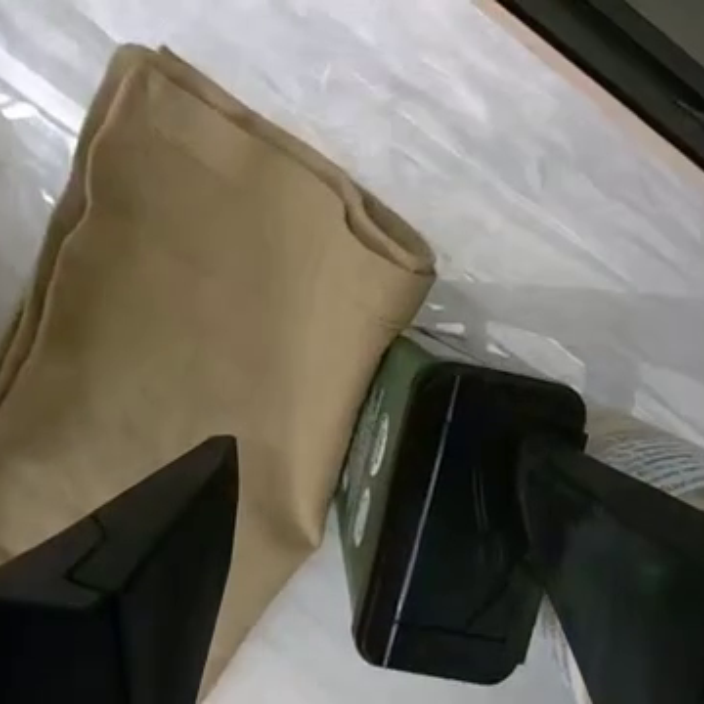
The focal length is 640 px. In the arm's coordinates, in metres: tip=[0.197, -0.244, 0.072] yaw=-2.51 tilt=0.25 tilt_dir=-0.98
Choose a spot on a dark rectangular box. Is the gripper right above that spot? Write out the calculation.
Dark rectangular box: pixel (452, 513)
Where the gripper would land: (382, 452)
Offset right in the picture ≈ 0.012 m
Offset up in the picture ≈ -0.010 m
Picture right, in the arm's axes = (cos(yaw), sin(yaw)) = (cos(-2.51), sin(-2.51)) = (-0.807, -0.590)
Picture up, in the arm's axes = (-sin(yaw), cos(yaw)) = (0.590, -0.807)
Move = offset right × picture right + offset up × picture up = 0.012 × (-0.807, -0.590) + (-0.010) × (0.590, -0.807) = (-0.016, 0.001) m
Target = tip + move = (0.197, -0.244) + (-0.016, 0.001) = (0.181, -0.243) m
Length of the move = √((-0.016)² + 0.001²) = 0.016 m
Lined up (within 0.02 m)? 0.016 < 0.02, so yes
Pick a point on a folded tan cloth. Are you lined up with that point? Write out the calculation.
Folded tan cloth: pixel (188, 335)
Where the gripper would land: (382, 452)
Offset right in the picture ≈ -0.049 m
Offset up in the picture ≈ 0.019 m
Picture right, in the arm's axes = (cos(yaw), sin(yaw)) = (cos(-2.51), sin(-2.51)) = (-0.807, -0.590)
Picture up, in the arm's axes = (-sin(yaw), cos(yaw)) = (0.590, -0.807)
Move = offset right × picture right + offset up × picture up = -0.049 × (-0.807, -0.590) + 0.019 × (0.590, -0.807) = (0.051, 0.014) m
Target = tip + move = (0.197, -0.244) + (0.051, 0.014) = (0.248, -0.230) m
Length of the move = √(0.051² + 0.014²) = 0.053 m
Lined up (within 0.02 m)? 0.053 ≥ 0.02, so no
